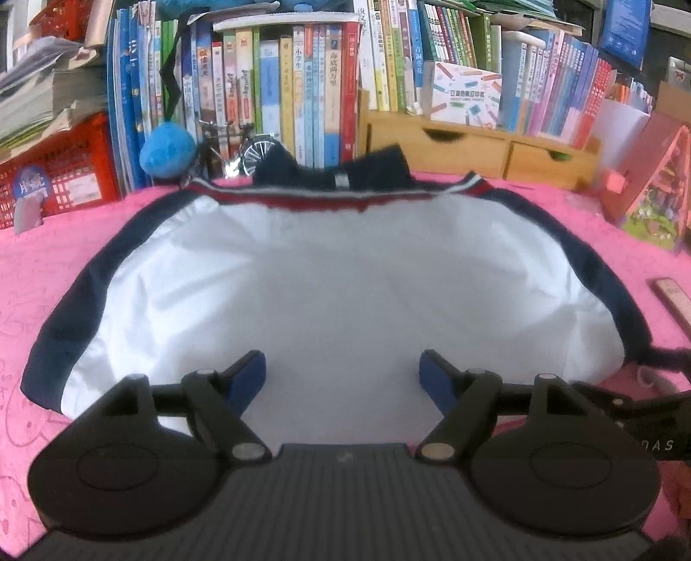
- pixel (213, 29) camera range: 304 mm.
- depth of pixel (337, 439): 139 mm.
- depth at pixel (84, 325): 161 mm.
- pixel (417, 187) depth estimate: 339 mm.
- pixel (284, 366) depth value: 165 mm.
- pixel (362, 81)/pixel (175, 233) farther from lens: Pixel (362, 81).
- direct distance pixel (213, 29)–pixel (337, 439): 472 mm.
